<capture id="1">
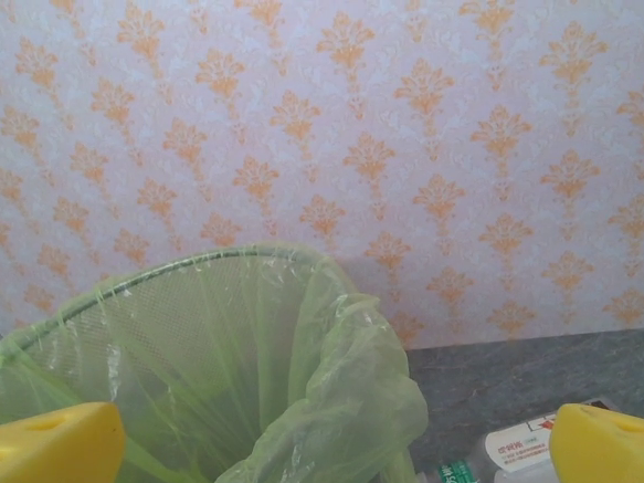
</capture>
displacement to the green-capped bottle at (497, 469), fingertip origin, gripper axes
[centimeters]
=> To get to the green-capped bottle at (497, 469): 14.1 cm right, 25.6 cm down and 18.9 cm forward.
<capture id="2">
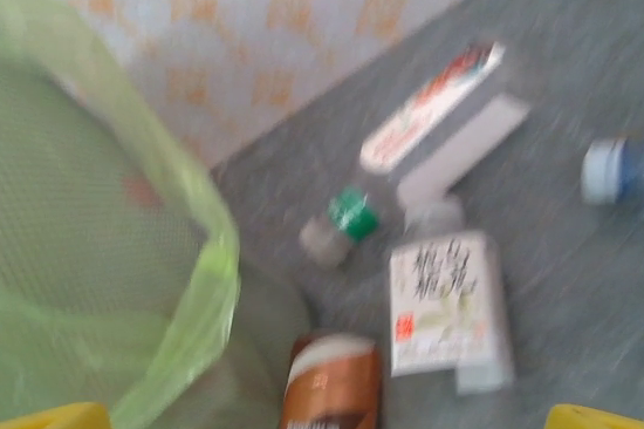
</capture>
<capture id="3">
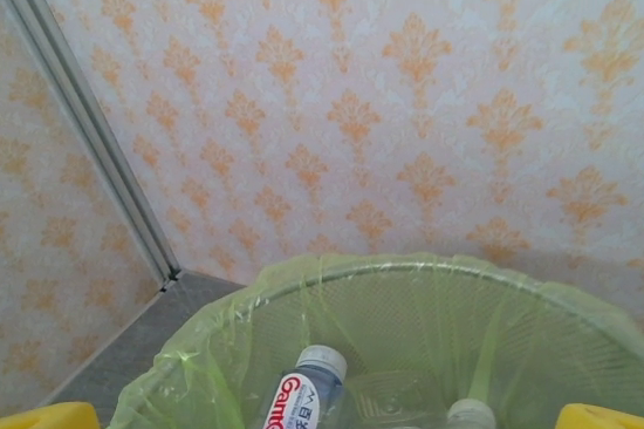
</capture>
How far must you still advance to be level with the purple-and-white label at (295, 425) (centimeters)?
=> Approximately 10.7 cm.
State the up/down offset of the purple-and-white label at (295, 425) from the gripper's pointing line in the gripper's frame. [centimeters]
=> Just 11.4 cm down.
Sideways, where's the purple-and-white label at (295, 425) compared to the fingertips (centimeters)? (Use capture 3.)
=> 1.6 cm left, approximately.
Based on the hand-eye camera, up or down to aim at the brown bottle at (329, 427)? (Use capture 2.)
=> It's down.
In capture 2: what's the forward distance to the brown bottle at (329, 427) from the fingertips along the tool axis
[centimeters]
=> 12.5 cm forward.
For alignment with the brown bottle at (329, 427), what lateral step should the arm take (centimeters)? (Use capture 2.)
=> Probably 0.2 cm right.
